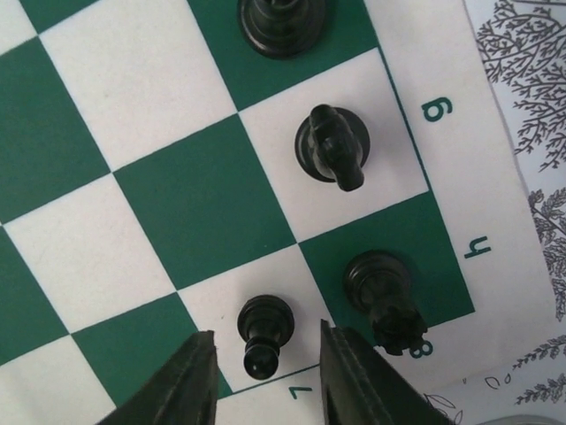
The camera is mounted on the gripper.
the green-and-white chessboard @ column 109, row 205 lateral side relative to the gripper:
Left
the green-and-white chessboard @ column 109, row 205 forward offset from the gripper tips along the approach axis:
2 cm
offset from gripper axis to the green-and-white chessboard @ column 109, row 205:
Left by 5 cm and up by 3 cm
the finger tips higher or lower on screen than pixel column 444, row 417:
Higher
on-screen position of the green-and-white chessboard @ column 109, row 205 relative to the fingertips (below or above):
Above
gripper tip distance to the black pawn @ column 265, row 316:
1 cm
